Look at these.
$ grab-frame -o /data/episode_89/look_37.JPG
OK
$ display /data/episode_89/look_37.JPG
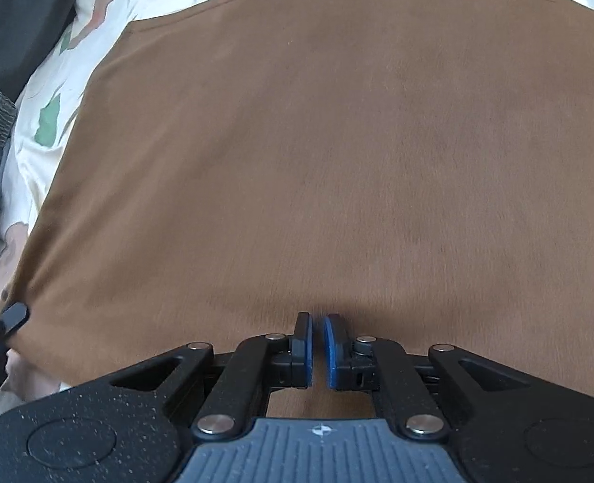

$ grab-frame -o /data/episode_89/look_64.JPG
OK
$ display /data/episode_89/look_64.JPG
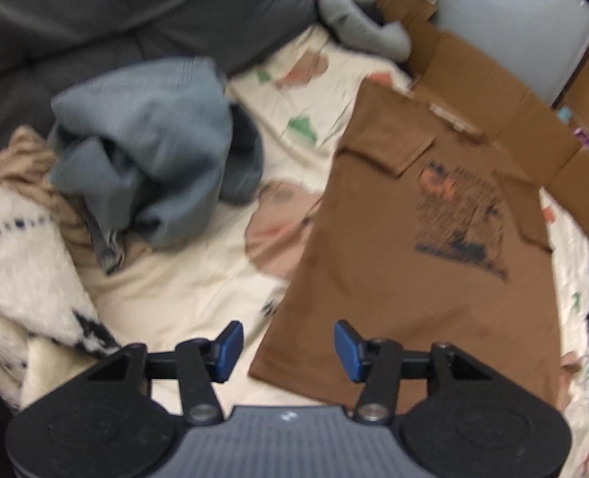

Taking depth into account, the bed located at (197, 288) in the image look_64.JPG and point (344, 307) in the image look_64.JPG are 6.9 inches apart.
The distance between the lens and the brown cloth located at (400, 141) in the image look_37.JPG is 7.1 inches.
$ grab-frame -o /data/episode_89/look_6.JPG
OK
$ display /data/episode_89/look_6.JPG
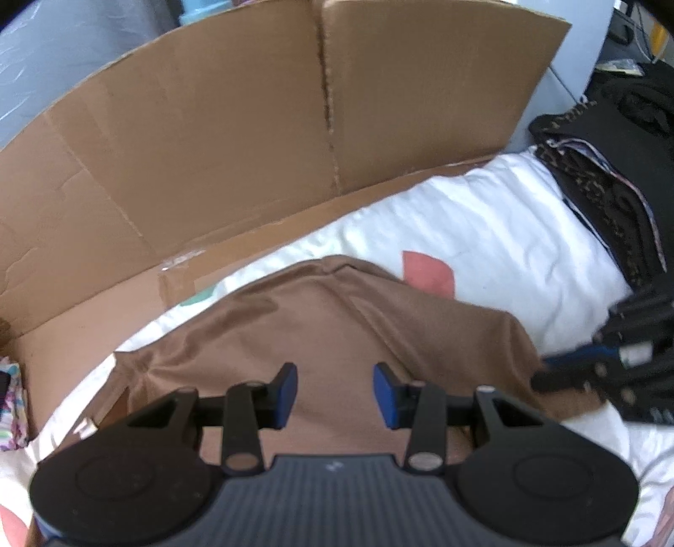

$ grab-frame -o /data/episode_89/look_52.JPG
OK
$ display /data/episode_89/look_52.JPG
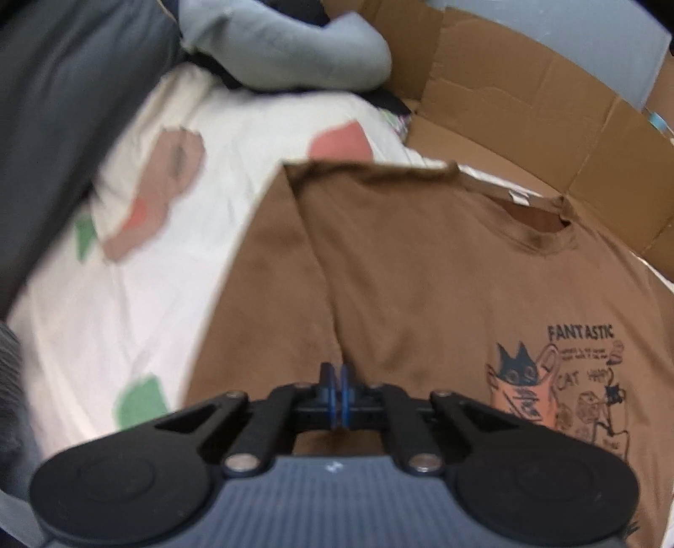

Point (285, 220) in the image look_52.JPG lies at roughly 8.9 inches from the camera.
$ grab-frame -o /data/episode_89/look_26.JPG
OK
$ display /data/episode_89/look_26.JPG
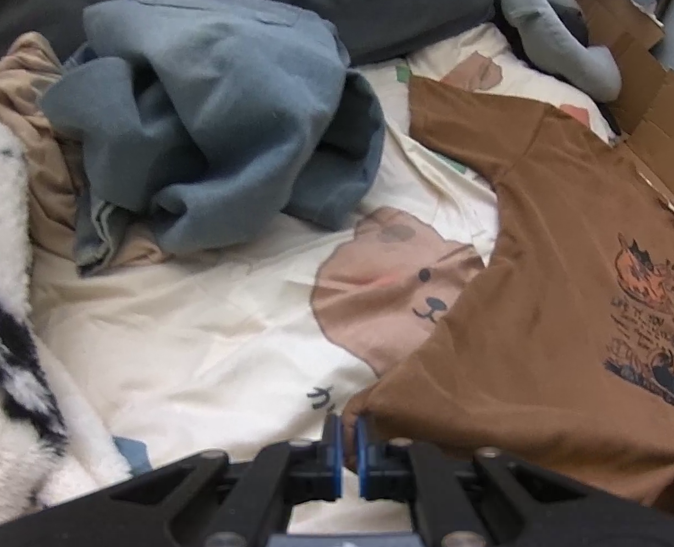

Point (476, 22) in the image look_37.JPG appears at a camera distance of 7.3 inches.
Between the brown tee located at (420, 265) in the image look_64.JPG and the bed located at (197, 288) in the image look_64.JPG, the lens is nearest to the bed.
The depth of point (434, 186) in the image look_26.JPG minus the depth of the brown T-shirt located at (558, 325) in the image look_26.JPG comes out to 3.1 inches.
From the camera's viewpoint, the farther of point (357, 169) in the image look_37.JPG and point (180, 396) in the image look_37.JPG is point (357, 169) in the image look_37.JPG.
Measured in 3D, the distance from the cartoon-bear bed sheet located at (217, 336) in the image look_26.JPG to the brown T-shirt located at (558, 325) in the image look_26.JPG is 10.6 inches.
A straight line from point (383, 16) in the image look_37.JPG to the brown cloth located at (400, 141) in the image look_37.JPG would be 4.3 inches long.
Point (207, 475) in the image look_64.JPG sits 1.4 inches from the camera.
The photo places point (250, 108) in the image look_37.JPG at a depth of 8.6 inches.
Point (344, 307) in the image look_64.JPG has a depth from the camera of 13.4 inches.
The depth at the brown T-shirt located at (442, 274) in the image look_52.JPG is 9.3 inches.
